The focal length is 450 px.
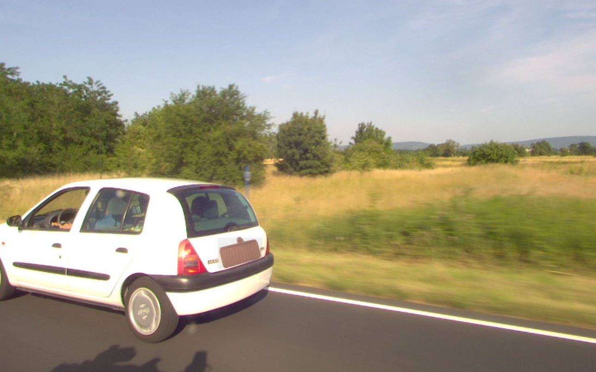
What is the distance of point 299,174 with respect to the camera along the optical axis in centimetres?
4016

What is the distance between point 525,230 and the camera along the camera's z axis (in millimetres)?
9121

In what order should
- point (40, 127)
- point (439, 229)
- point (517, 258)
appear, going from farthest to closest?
1. point (40, 127)
2. point (439, 229)
3. point (517, 258)

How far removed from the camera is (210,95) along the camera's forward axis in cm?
2810

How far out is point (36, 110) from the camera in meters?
53.1

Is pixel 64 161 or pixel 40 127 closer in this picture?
pixel 64 161

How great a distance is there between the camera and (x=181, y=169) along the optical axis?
28.9m

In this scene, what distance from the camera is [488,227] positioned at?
389 inches

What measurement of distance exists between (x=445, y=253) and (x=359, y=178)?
25993 mm

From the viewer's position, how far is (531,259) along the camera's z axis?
308 inches

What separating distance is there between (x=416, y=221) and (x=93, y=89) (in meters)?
55.3

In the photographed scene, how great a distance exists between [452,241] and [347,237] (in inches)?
89.1

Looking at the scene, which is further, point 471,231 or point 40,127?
point 40,127

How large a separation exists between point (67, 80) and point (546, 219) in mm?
57138

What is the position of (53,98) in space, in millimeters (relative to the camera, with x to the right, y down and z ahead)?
(-28177, -9733, 49850)

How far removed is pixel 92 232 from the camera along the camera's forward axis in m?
4.57

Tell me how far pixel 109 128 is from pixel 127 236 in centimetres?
5787

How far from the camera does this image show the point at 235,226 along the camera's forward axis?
365 cm

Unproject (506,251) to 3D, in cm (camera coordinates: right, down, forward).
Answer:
(419, 126, 964)

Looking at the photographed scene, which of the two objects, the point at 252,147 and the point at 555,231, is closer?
the point at 555,231

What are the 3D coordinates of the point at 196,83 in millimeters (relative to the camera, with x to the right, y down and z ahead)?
(-6366, -6139, 27640)

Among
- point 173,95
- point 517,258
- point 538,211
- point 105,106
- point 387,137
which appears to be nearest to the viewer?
point 517,258

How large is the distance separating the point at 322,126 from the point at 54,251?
1474 inches
